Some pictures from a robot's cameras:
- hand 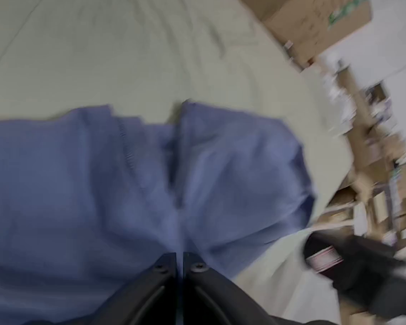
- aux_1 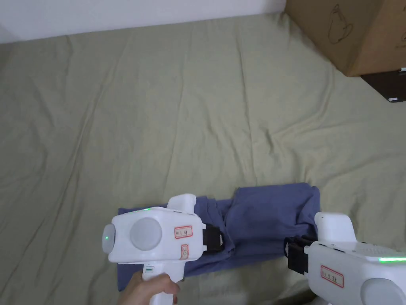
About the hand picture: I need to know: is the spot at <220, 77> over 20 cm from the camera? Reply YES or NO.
YES

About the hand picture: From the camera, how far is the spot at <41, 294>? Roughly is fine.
Roughly 8 cm from the viewpoint.

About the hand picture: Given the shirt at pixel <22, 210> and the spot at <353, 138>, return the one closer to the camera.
The shirt at pixel <22, 210> is nearer.

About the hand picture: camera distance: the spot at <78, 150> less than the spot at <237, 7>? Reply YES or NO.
YES

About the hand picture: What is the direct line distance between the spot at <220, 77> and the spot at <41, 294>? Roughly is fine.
Somewhere around 31 cm.

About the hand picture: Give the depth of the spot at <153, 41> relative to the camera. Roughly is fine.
21 cm.

